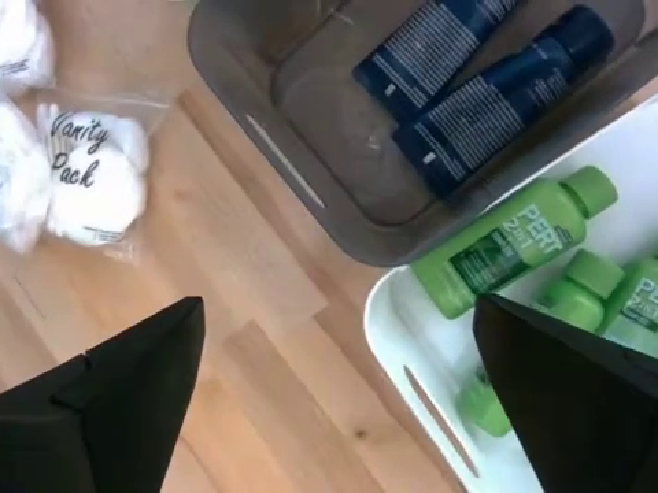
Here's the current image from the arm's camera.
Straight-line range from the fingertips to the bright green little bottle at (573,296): 148 millimetres.
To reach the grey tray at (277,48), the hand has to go left.
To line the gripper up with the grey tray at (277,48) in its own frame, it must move 71 millimetres up.
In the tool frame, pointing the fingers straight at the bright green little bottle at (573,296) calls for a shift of 112 millimetres right and 39 millimetres down.
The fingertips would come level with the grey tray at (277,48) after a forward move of 178 millimetres.
